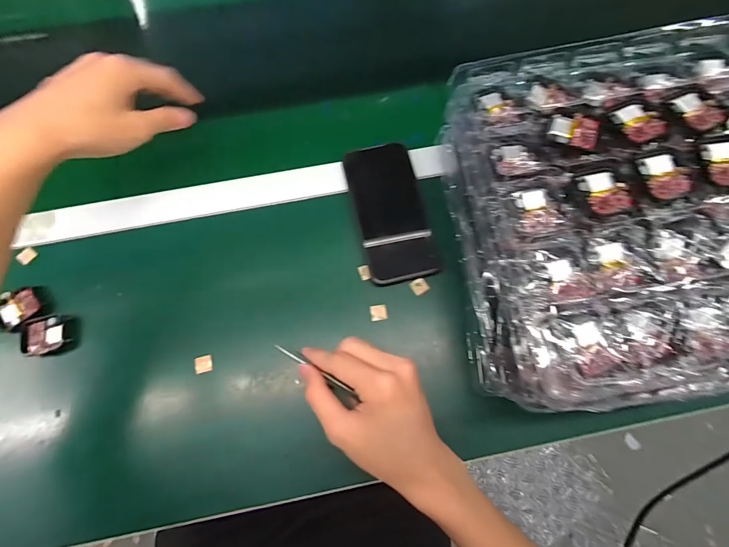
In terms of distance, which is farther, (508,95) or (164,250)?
(164,250)

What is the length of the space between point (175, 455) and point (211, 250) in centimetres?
25.4

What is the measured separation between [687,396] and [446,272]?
20.6 centimetres

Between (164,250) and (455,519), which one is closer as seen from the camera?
(455,519)

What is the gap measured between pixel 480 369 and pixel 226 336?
0.334 metres

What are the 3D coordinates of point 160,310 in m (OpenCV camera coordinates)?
(-0.253, 0.046, 0.447)

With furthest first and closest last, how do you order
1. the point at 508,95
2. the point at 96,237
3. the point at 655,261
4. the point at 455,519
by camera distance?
1. the point at 96,237
2. the point at 508,95
3. the point at 455,519
4. the point at 655,261

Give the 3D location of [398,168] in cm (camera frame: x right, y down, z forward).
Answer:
(3.6, -11.2, 38.5)

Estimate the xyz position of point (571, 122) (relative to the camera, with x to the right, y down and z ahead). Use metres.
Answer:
(0.170, -0.124, 0.296)

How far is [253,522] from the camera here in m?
0.463

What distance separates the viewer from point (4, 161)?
0.837 feet

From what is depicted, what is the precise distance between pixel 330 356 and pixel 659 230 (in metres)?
0.271

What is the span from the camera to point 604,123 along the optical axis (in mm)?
298

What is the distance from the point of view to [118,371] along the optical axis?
40.8 cm

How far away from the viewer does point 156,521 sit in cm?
40.1

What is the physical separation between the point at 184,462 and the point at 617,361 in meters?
0.466

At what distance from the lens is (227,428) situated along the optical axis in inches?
18.33

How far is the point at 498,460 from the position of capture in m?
0.937

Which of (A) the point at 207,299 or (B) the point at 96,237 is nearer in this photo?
(B) the point at 96,237

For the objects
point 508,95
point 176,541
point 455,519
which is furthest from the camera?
point 176,541

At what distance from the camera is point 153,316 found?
1.450 ft

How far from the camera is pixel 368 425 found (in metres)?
0.278
